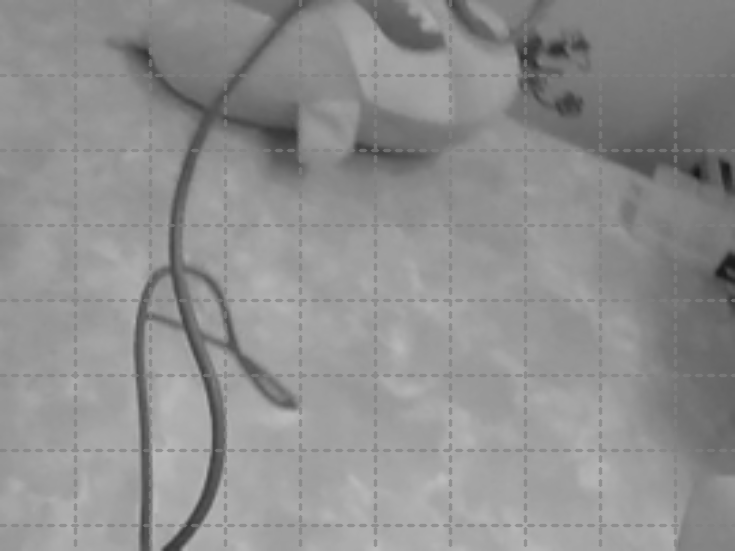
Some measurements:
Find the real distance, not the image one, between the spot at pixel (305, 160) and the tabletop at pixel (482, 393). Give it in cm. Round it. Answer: 15cm.
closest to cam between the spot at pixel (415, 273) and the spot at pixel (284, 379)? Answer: The spot at pixel (284, 379).
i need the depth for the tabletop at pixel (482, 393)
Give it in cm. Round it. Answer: 43cm.
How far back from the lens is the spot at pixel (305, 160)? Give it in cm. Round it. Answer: 47cm.
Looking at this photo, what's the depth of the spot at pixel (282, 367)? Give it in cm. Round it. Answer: 40cm.
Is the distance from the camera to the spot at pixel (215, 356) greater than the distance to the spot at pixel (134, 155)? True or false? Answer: False.
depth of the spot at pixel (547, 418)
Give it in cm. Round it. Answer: 43cm.
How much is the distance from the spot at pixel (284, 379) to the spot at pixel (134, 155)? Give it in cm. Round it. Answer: 15cm.
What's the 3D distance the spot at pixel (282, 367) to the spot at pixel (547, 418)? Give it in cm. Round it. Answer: 13cm.
